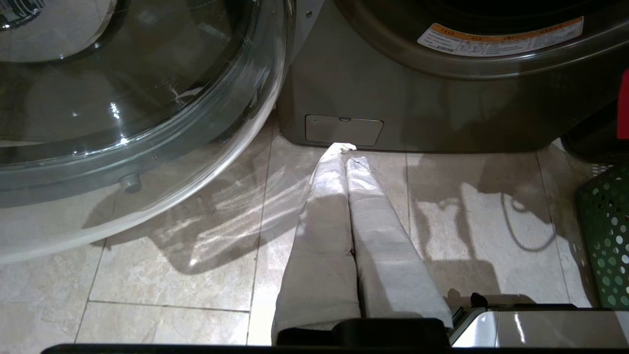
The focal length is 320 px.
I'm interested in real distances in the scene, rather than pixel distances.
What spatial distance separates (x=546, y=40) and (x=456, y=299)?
495 mm

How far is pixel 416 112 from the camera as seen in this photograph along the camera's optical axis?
61.7 cm

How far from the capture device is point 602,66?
0.501 metres

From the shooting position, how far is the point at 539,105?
0.596 meters

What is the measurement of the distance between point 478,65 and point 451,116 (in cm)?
12.8

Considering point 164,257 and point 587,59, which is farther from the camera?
point 164,257

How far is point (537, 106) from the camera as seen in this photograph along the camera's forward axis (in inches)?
23.72

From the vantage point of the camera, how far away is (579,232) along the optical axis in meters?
0.703

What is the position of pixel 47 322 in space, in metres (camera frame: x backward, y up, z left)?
(-0.623, -0.280, 0.527)

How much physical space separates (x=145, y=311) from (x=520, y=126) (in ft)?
2.834

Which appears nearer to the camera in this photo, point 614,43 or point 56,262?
point 614,43

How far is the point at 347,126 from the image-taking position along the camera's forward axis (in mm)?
671

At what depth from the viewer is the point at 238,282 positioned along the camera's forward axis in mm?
657

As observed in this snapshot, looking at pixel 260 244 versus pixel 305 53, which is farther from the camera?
pixel 260 244

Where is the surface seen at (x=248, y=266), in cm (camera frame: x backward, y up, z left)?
(-67.0, -17.9, 13.6)

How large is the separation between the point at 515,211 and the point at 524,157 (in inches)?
5.86

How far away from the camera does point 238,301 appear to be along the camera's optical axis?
64.3 cm

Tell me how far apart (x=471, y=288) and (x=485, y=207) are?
19.1cm

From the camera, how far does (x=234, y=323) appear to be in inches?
24.68

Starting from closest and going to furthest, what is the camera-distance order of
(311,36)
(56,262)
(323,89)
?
(311,36) → (323,89) → (56,262)

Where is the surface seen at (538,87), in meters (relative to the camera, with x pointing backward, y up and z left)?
(-0.547, 0.164, -0.392)

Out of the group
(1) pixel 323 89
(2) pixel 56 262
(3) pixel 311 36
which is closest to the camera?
(3) pixel 311 36

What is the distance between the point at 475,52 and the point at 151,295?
750mm
